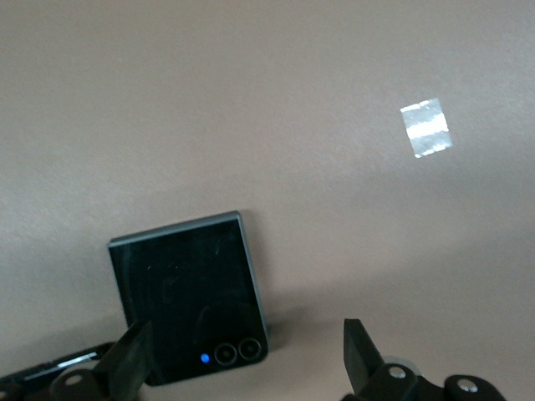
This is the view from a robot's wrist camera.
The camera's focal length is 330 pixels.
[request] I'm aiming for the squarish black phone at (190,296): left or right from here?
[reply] Going by the photo, left.
